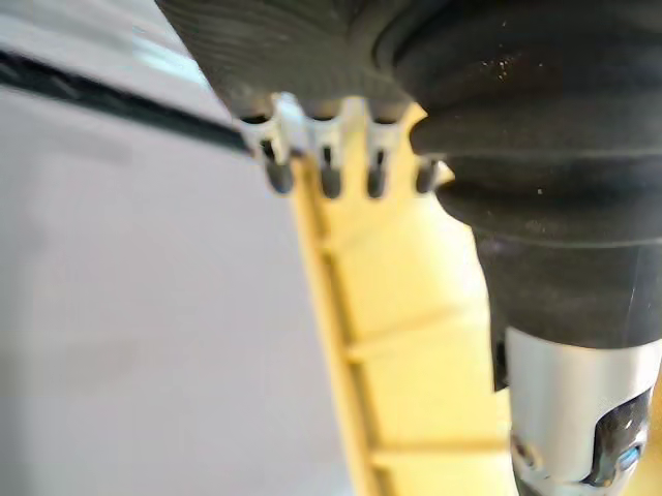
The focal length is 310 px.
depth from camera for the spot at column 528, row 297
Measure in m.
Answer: 0.071m
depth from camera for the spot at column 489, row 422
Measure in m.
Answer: 0.191m
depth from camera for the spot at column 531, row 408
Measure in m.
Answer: 0.084m
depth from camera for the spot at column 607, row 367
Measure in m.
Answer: 0.069m
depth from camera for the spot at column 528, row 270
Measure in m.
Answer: 0.067m
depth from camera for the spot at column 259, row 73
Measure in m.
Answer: 0.086m
